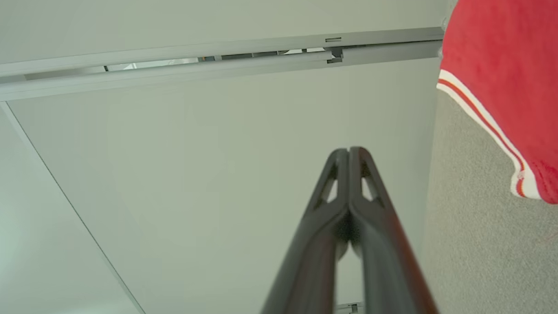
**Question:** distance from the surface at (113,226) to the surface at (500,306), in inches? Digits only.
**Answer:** 39.0

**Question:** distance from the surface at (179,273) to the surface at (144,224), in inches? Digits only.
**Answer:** 8.9

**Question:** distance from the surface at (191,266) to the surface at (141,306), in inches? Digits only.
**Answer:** 11.3

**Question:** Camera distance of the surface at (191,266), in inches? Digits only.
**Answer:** 44.6

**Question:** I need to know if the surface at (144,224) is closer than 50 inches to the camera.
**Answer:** Yes

